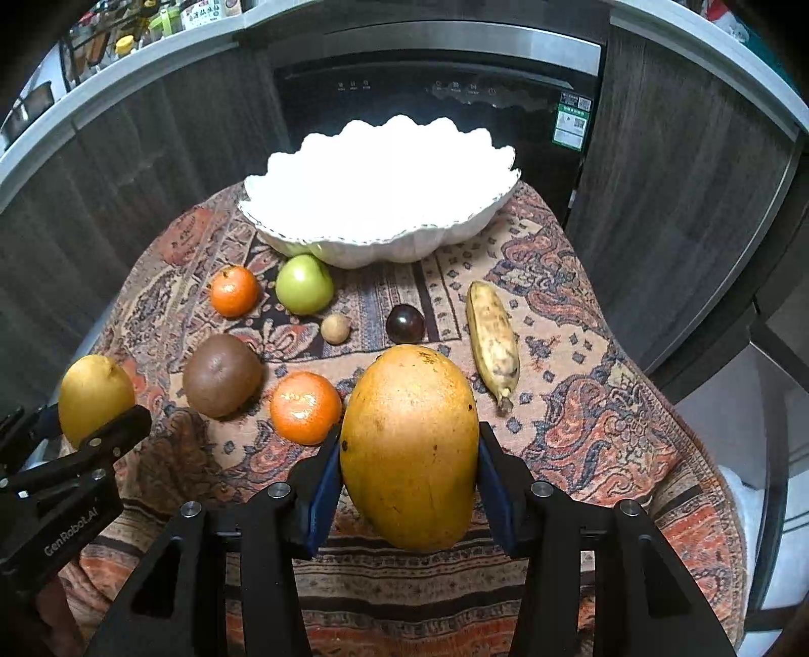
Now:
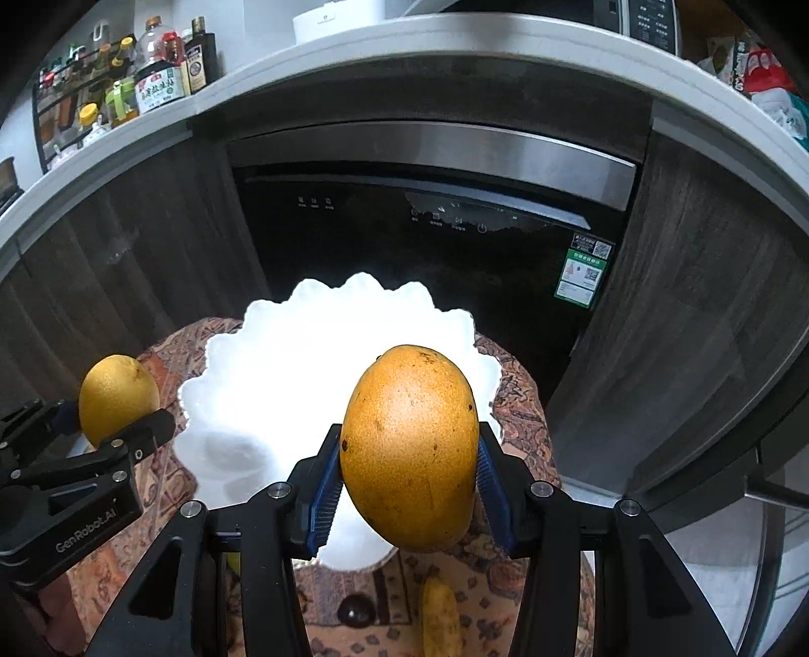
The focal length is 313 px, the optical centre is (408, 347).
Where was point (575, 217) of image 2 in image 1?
[561, 81]
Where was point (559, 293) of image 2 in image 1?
[556, 139]
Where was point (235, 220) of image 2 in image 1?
[269, 116]
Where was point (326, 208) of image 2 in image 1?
[360, 89]
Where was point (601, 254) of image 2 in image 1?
[584, 107]
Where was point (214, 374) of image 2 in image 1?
[272, 180]
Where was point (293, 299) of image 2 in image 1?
[340, 136]
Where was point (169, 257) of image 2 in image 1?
[209, 143]
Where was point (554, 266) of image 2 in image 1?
[550, 119]
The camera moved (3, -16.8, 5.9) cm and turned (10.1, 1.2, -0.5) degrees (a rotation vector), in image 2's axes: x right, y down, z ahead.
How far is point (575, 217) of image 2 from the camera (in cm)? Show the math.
Match in image 1: (561, 81)
Lens distortion: too large to triangulate
Depth ≈ 26.1 cm
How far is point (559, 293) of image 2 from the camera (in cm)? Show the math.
Match in image 1: (556, 139)
Lens distortion: too large to triangulate
Depth ≈ 32.9 cm
